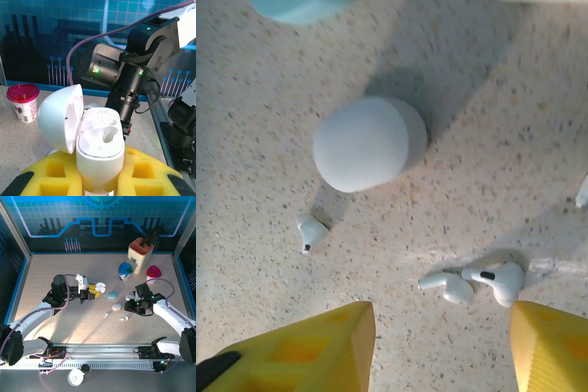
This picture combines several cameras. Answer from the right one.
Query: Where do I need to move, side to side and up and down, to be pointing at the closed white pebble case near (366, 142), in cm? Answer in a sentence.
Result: The offset is 3.4cm left and 3.1cm up.
